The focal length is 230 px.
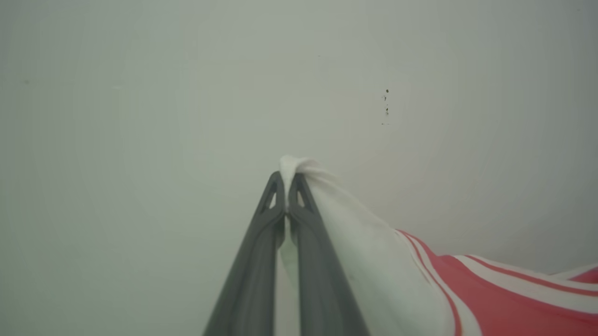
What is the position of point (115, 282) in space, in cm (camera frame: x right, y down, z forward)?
(-32.8, 22.3, 39.5)

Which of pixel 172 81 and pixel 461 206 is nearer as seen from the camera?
pixel 461 206

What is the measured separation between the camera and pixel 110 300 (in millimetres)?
394

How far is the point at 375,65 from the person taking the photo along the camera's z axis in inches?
13.52

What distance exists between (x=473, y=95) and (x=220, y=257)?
472 millimetres

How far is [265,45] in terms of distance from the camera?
14.39 inches

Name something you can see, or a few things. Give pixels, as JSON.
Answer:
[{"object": "garment", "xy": [373, 270]}]

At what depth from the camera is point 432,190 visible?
1.107 feet

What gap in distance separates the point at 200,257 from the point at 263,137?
23.2cm

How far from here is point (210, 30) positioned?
38.4 centimetres

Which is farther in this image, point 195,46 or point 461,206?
point 195,46

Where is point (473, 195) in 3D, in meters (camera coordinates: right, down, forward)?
(0.263, 0.054, 0.335)

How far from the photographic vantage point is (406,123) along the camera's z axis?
0.341m

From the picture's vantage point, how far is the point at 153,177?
38.5 centimetres

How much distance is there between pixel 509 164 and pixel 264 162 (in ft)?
1.214

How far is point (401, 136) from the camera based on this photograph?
1.119 feet

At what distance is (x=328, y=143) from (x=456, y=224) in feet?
0.745
